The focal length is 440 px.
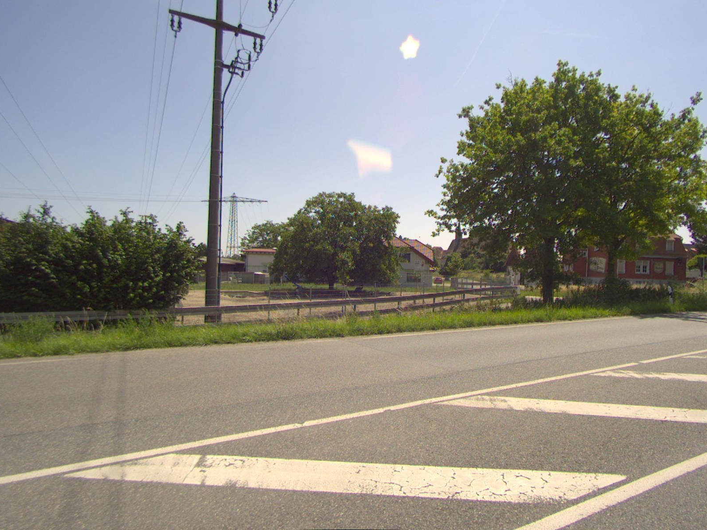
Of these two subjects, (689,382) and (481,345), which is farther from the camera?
(481,345)

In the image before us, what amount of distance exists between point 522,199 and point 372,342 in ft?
58.0

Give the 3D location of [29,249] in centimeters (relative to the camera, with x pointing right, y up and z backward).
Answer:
(-1091, 50, -1469)

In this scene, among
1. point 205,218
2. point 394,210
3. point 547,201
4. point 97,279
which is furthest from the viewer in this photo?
point 394,210

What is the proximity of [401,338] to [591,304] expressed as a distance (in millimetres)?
12160

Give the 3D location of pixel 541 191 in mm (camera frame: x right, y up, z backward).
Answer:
(9208, 3472, -21273)

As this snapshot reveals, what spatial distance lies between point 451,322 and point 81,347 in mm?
8666

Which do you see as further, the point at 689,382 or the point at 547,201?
the point at 547,201

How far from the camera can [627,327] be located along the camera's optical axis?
12288 mm

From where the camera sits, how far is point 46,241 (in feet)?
49.7

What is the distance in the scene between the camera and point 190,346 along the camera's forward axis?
26.4 feet

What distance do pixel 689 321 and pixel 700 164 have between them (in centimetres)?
1446

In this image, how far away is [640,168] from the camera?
73.0ft

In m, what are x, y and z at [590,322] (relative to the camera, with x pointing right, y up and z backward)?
(7.16, -1.68, -13.14)

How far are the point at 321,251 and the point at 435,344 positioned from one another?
3563 centimetres

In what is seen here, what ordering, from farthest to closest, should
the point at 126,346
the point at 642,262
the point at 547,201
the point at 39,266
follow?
the point at 642,262
the point at 547,201
the point at 39,266
the point at 126,346

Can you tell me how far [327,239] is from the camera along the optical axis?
148 feet

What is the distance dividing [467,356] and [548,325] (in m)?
5.86

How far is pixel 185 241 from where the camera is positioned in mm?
17723

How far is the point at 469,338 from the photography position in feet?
32.0

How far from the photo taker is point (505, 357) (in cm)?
787

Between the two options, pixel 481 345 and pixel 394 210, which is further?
pixel 394 210

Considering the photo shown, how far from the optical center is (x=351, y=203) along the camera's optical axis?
4858 centimetres
